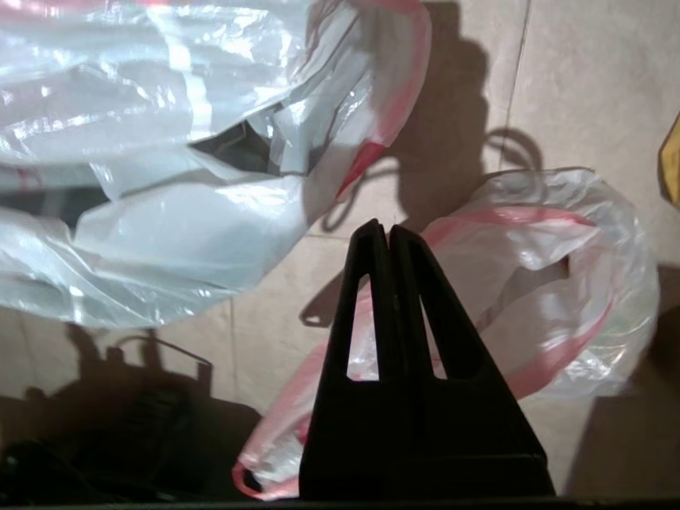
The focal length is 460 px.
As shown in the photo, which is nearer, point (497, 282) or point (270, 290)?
point (497, 282)

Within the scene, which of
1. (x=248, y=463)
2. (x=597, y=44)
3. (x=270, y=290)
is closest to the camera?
(x=248, y=463)

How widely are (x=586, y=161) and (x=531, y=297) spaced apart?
17.6 cm

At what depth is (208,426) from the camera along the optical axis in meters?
0.647

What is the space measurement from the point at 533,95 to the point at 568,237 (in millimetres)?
151

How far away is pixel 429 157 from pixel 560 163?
0.452 ft

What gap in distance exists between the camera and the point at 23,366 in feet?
2.210

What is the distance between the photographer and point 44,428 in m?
0.710

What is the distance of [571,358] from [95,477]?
0.489 m

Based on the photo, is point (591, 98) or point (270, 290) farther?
point (270, 290)

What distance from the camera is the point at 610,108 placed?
0.451 m

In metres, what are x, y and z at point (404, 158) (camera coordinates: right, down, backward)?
(0.070, -0.104, -0.494)

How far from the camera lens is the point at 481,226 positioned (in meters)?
0.447

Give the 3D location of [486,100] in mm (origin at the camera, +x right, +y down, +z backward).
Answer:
(150, -157, -463)

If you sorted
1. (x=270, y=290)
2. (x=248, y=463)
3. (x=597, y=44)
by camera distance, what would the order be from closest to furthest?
(x=248, y=463), (x=597, y=44), (x=270, y=290)

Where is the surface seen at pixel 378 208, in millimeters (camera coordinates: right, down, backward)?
(43, -52, -519)

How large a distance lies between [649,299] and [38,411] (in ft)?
2.714

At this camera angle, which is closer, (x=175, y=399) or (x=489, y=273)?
(x=489, y=273)

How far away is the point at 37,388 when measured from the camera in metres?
0.684

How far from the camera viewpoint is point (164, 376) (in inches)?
24.70

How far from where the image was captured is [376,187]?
1.672 feet

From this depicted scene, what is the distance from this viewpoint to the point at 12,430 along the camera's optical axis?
723 millimetres

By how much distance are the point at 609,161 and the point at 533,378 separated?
25.4 cm
